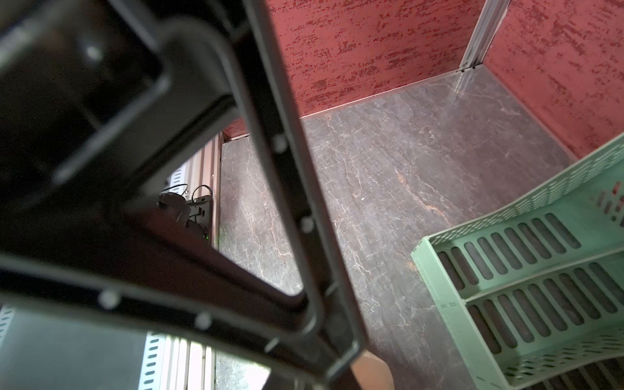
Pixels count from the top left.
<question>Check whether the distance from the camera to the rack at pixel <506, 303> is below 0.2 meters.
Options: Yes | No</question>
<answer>No</answer>
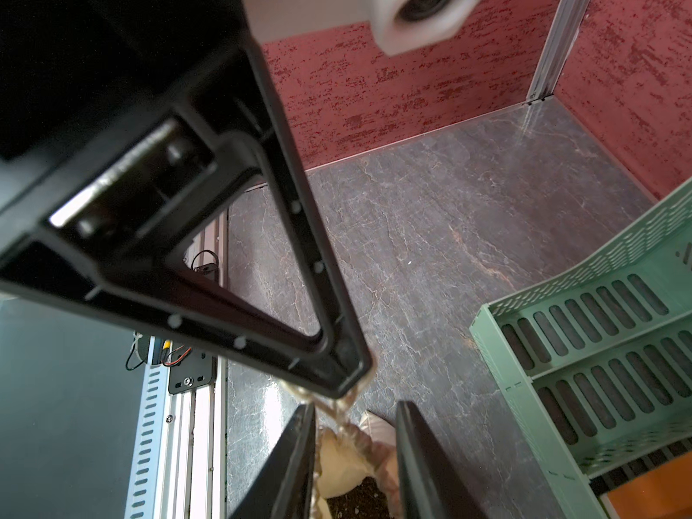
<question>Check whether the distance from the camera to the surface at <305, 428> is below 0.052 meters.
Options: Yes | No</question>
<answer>No</answer>
